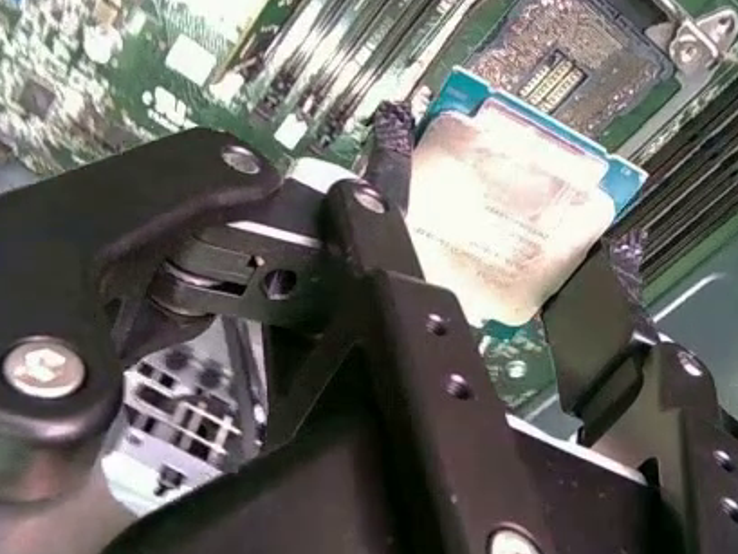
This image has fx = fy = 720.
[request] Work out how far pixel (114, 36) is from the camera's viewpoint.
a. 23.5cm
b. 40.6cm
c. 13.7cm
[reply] a
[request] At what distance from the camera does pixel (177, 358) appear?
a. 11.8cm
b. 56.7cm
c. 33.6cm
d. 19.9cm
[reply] c
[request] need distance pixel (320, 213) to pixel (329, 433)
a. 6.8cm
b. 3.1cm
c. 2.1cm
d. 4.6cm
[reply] d
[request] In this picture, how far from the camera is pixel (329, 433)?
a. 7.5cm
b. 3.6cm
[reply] a
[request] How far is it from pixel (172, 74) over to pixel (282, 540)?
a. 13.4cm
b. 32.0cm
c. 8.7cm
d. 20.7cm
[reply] d
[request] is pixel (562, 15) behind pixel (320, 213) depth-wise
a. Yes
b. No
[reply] a
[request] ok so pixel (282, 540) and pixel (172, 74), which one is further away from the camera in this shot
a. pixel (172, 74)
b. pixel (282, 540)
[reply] a
